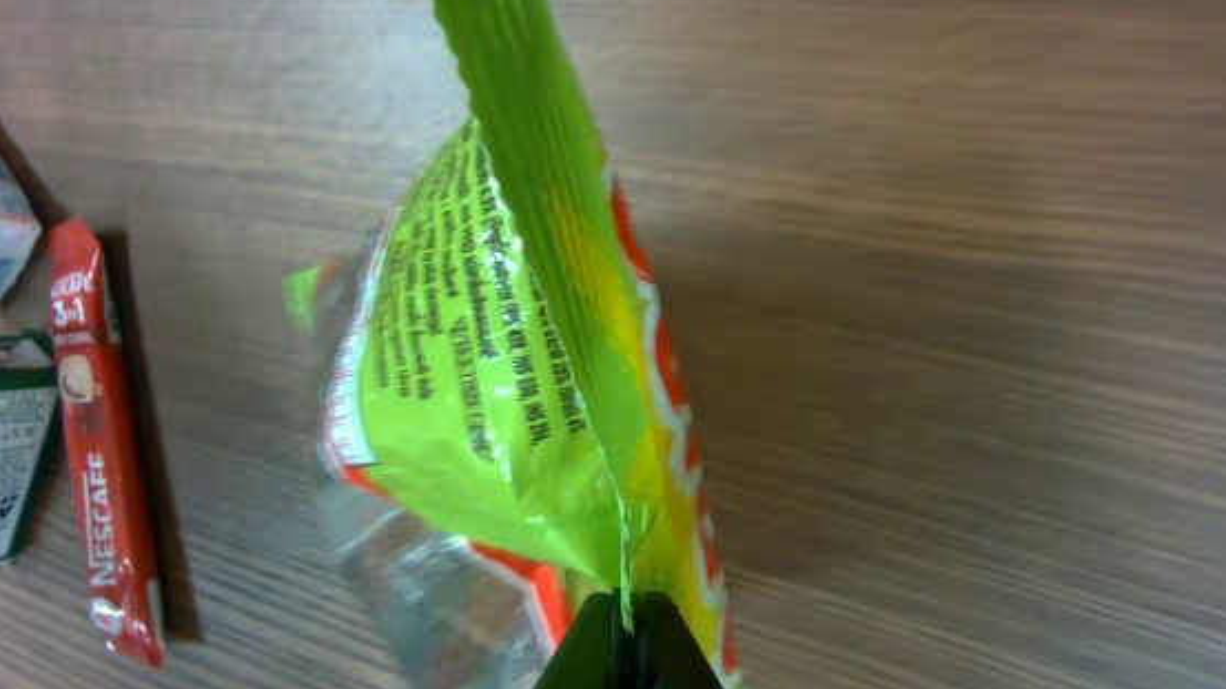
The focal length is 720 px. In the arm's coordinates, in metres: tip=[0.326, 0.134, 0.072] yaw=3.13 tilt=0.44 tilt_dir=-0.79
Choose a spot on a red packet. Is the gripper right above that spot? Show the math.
Red packet: pixel (96, 406)
Going straight down, the gripper lands at: (743, 461)
Offset right in the image: about -0.218 m
Offset up in the image: about -0.001 m
Image right, in the arm's axes = (cos(yaw), sin(yaw)) = (cos(3.13), sin(3.13)) = (-1.000, 0.012)
Image up, in the arm's axes = (-sin(yaw), cos(yaw)) = (-0.012, -1.000)
Move = offset right * image right + offset up * image up = -0.218 * (-1.000, 0.012) + (-0.001) * (-0.012, -1.000) = (0.218, -0.002) m
Goal = tip + move = (0.326, 0.134) + (0.218, -0.002) = (0.544, 0.132) m
Length of the move = sqrt(0.218^2 + (-0.002)^2) = 0.218 m
Lined up (within 0.02 m)? 0.218 >= 0.02, so no
